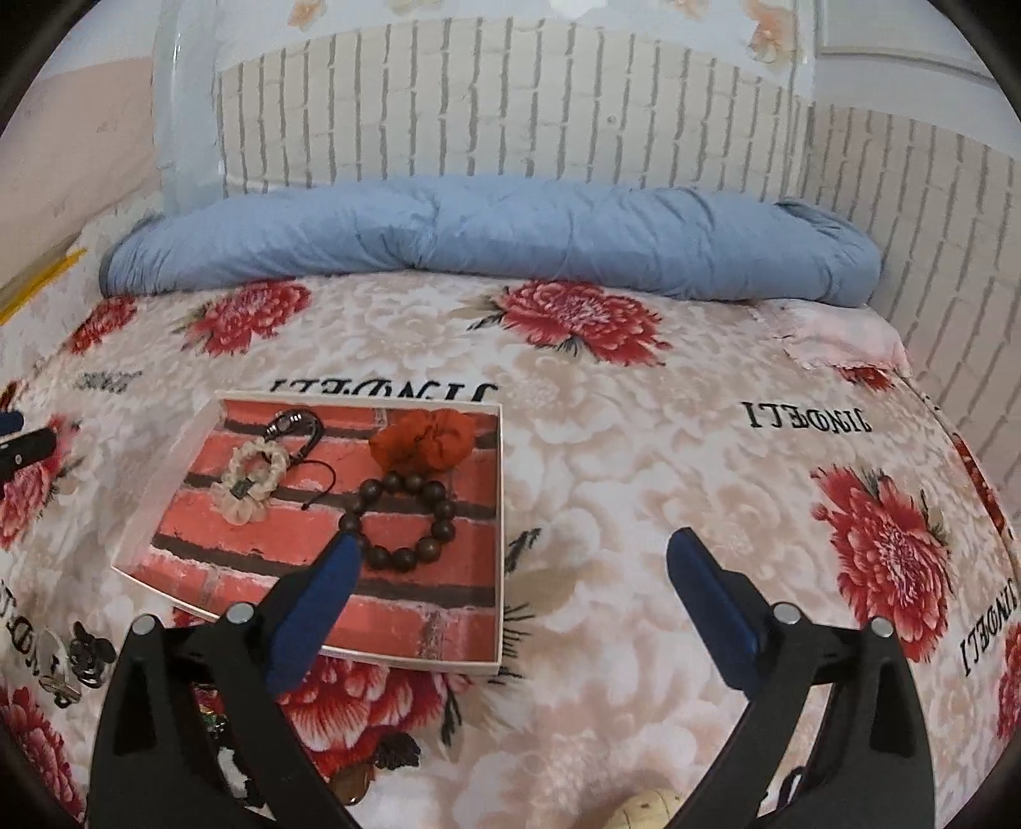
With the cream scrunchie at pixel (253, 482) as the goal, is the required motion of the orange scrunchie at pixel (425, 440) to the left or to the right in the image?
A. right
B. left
B. left
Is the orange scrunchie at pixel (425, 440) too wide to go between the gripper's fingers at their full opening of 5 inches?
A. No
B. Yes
A. No
